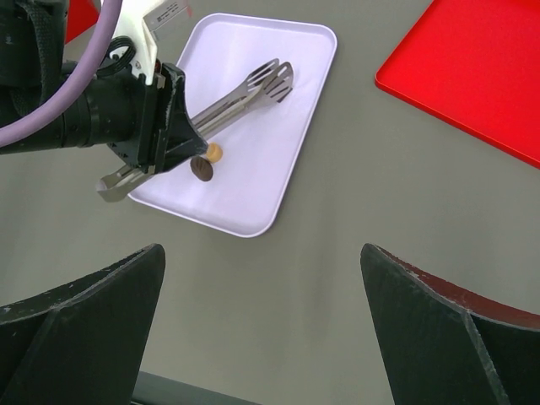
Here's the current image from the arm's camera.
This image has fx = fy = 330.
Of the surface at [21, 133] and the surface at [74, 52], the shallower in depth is the surface at [21, 133].
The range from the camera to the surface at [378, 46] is 43 cm.
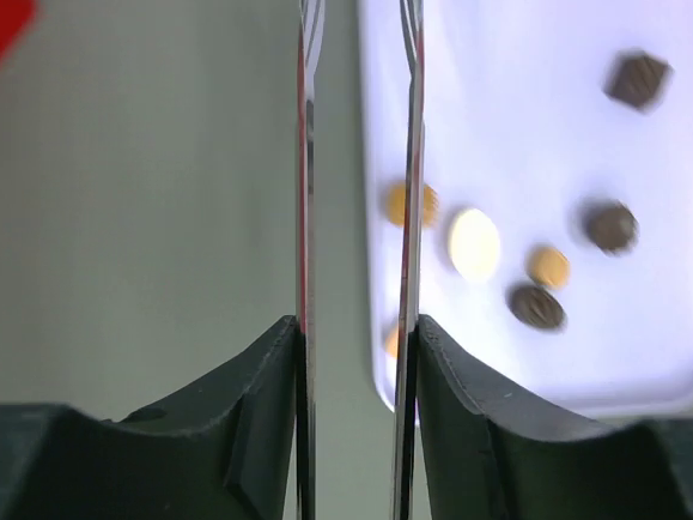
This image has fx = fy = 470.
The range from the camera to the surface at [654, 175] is 29 cm.
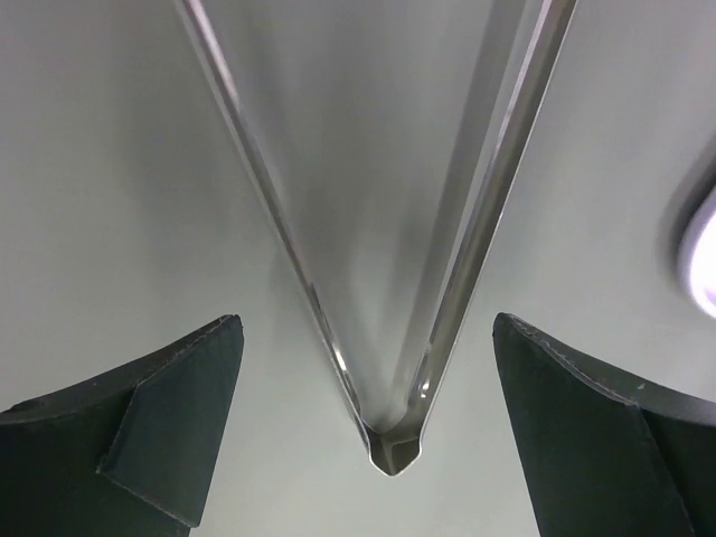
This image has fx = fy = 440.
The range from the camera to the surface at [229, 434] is 20 cm.
